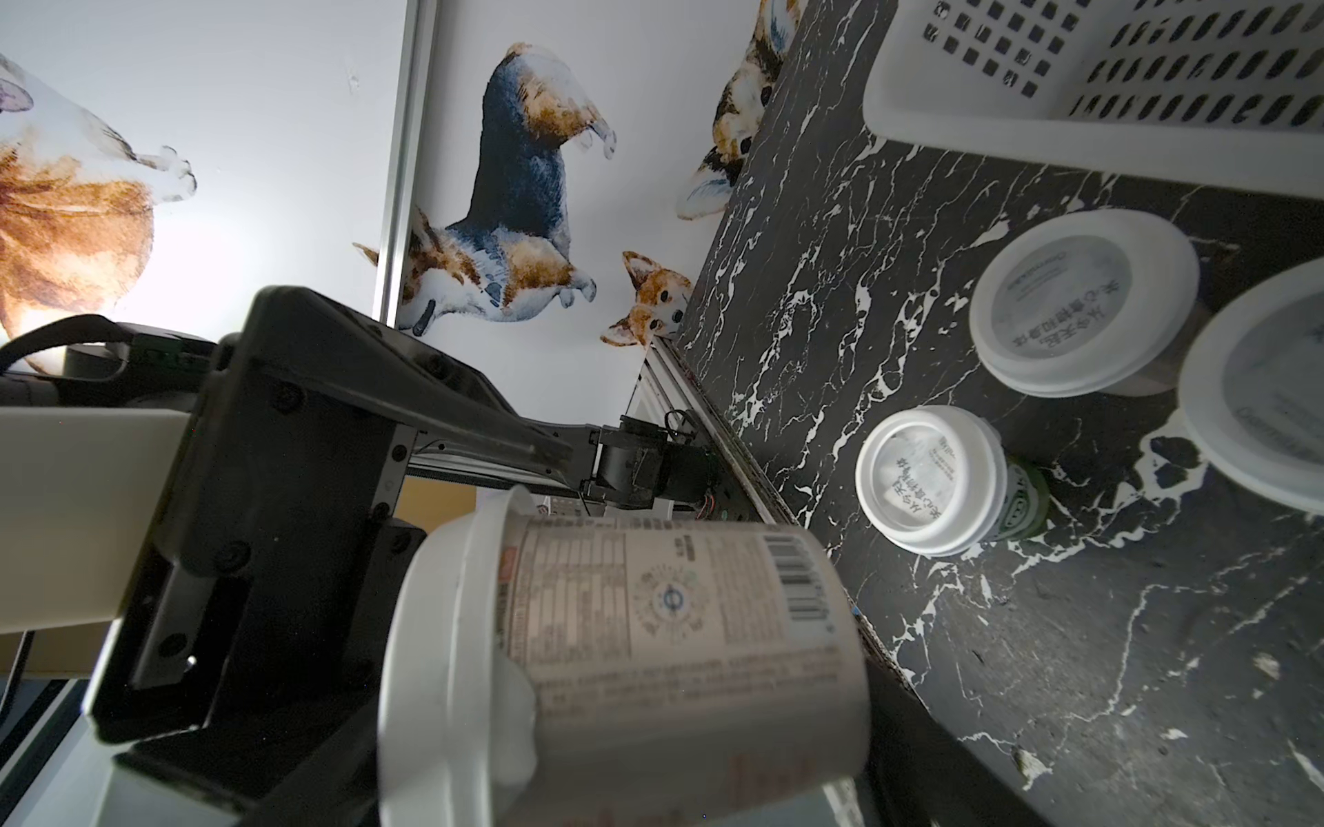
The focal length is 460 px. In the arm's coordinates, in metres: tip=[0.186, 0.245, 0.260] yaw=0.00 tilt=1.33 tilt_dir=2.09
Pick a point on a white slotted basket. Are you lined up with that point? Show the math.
White slotted basket: pixel (1179, 90)
Spot straight below the gripper: (1196, 708)
Offset right in the picture ≈ 0.106 m, after correcting for the viewing angle (in raw pixels, the point is left of the landing spot)
Offset up in the picture ≈ 0.241 m
Picture right, in the arm's axes = (cos(yaw), sin(yaw)) = (cos(0.00), sin(0.00)) = (1.000, 0.000)
Picture up, in the arm's axes = (-sin(yaw), cos(yaw)) = (0.000, 1.000)
Move = offset right × picture right + offset up × picture up = 0.106 × (1.000, 0.000) + 0.241 × (0.000, 1.000) = (0.106, 0.241) m
New position = tip + move = (0.186, 0.245) + (0.106, 0.241) = (0.292, 0.486) m
Distance to move = √(0.106² + 0.241²) = 0.263 m
Lined up (within 0.02 m)? 0.263 ≥ 0.02, so no
